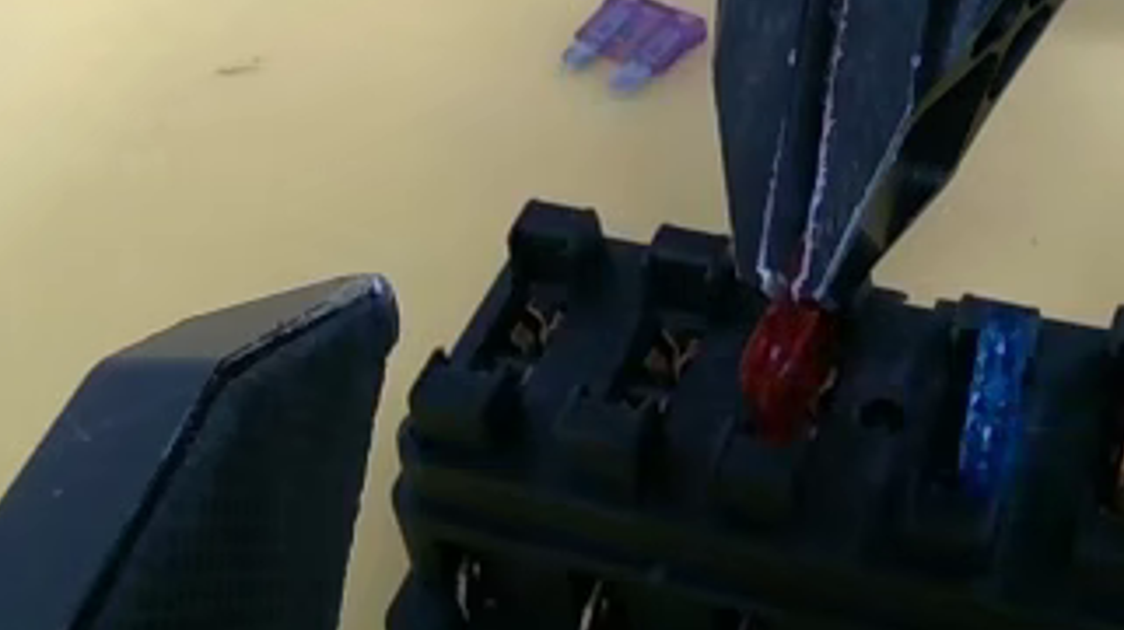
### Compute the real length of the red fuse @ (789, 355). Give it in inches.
0.5in.

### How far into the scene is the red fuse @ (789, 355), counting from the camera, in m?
0.126m.

